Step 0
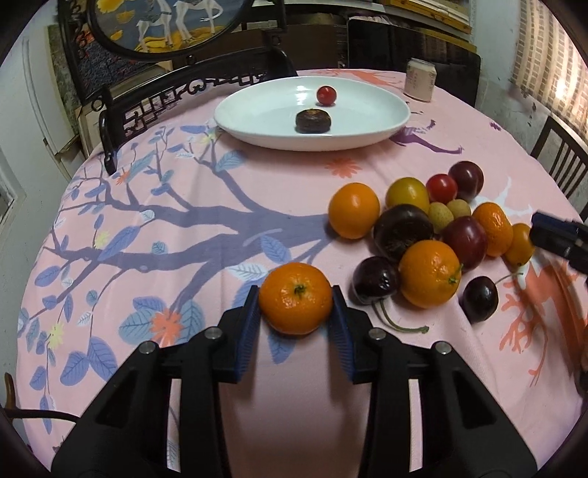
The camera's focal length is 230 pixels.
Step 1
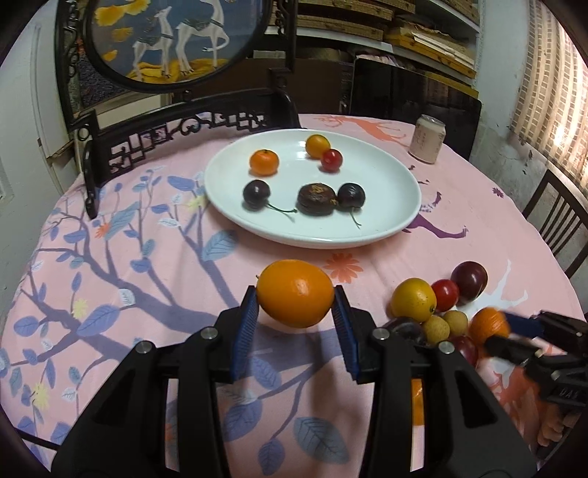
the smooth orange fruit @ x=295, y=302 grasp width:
3.9 cm
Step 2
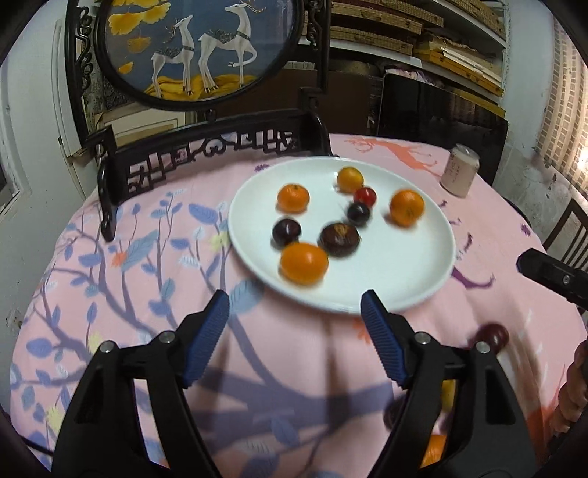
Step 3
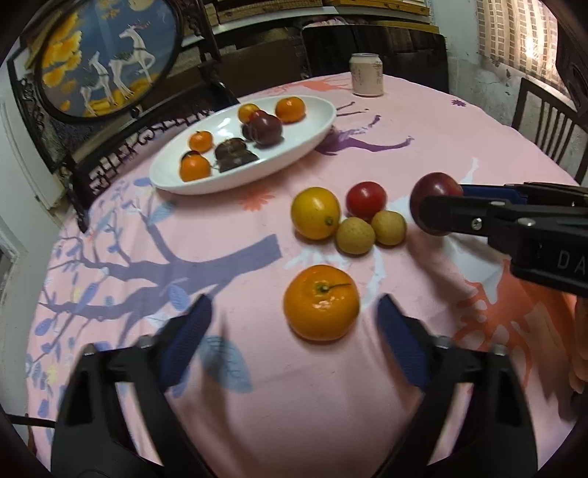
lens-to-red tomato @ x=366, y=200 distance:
15.5 cm
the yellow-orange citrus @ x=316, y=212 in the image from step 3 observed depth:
14.3 cm
